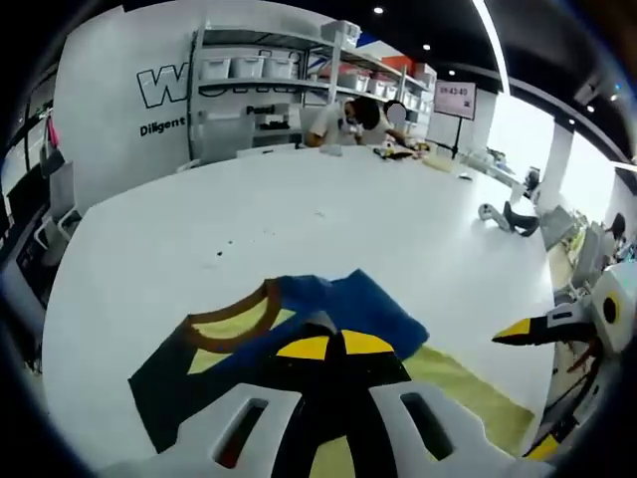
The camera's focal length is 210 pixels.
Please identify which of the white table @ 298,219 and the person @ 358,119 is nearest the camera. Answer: The white table
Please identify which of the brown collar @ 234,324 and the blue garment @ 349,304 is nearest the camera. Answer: The brown collar
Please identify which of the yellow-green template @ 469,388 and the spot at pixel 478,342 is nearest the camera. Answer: The yellow-green template @ 469,388
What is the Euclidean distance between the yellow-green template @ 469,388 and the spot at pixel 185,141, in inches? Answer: 104.0 in
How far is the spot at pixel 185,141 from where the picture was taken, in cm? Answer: 176.9 cm
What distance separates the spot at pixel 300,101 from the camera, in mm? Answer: 2445 mm
